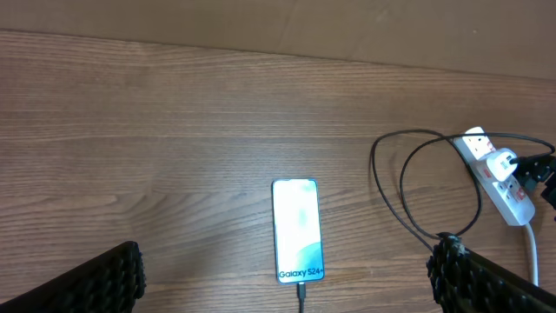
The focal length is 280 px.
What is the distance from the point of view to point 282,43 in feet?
1.622

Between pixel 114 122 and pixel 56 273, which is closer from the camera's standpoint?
pixel 56 273

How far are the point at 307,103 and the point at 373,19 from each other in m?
0.172

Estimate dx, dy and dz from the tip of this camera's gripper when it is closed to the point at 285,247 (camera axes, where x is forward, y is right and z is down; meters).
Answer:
(0.341, 0.011, 0.105)

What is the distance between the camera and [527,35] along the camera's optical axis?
0.517 metres

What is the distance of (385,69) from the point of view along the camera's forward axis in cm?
57.7

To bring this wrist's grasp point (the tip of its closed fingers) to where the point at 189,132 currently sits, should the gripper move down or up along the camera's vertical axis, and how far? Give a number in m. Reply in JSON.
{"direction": "up", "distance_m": 0.073}

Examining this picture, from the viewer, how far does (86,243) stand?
14.98 inches

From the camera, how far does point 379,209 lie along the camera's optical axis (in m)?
0.499

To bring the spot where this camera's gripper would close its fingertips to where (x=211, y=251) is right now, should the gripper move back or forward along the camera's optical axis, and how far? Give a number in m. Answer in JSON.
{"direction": "forward", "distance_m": 0.321}

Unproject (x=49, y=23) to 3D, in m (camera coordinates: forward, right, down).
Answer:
(0.414, -0.340, -0.197)

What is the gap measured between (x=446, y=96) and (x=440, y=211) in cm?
24.9

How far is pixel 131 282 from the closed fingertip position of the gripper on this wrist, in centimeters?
4.5

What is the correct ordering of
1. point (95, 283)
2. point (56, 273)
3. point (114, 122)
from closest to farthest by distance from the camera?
point (95, 283) → point (56, 273) → point (114, 122)

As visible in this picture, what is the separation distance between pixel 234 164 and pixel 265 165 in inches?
2.02

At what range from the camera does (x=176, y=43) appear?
0.476 m

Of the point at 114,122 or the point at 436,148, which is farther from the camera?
the point at 436,148

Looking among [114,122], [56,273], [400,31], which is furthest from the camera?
[400,31]

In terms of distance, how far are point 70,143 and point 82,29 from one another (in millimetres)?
179

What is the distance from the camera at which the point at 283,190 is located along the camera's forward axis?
1.496 ft

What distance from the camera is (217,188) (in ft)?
1.446

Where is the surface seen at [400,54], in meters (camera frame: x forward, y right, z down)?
(0.552, 0.240, -0.202)

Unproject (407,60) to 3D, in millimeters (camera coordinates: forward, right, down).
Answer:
(574, 262, -198)

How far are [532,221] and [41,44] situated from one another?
3.124 ft

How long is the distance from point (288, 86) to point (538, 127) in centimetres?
60.0

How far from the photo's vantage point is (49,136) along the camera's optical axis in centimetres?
40.0

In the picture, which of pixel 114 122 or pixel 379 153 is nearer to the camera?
pixel 114 122
